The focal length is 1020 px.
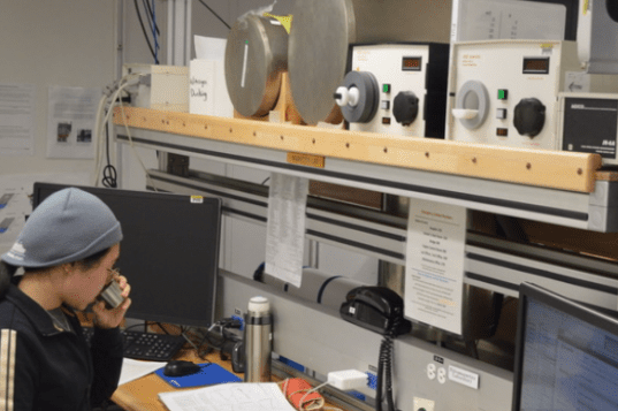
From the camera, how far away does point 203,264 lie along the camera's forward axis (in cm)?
330

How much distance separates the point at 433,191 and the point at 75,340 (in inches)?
38.2

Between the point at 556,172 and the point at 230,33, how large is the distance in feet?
4.62

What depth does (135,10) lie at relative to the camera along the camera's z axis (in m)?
4.81

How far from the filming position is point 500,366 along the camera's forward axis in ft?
7.74

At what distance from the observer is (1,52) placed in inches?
182

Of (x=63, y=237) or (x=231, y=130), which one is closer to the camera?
(x=63, y=237)

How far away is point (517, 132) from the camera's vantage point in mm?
1899

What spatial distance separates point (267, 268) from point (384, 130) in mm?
988

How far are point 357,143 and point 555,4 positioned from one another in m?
0.55

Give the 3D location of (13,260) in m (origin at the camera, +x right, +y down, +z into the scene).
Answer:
(-0.66, 0.13, 2.38)

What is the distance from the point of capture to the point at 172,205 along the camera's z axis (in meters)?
3.35

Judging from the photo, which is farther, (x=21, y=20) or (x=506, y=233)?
(x=21, y=20)

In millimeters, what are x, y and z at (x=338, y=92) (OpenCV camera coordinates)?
(69, -256, 2340)

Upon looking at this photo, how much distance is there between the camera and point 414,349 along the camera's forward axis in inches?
96.0

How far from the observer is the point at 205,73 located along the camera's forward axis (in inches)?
124

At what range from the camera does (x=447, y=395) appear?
2333 mm

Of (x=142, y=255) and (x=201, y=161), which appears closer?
(x=142, y=255)

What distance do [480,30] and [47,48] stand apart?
9.95 feet

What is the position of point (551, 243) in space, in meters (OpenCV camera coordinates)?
(0.54, 0.08, 2.24)

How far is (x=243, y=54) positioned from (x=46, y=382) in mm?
1032

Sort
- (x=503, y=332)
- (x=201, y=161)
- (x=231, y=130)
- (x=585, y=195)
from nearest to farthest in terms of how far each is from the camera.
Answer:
(x=585, y=195) → (x=503, y=332) → (x=231, y=130) → (x=201, y=161)

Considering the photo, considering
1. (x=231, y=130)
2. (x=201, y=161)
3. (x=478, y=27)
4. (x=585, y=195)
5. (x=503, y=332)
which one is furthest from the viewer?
(x=201, y=161)
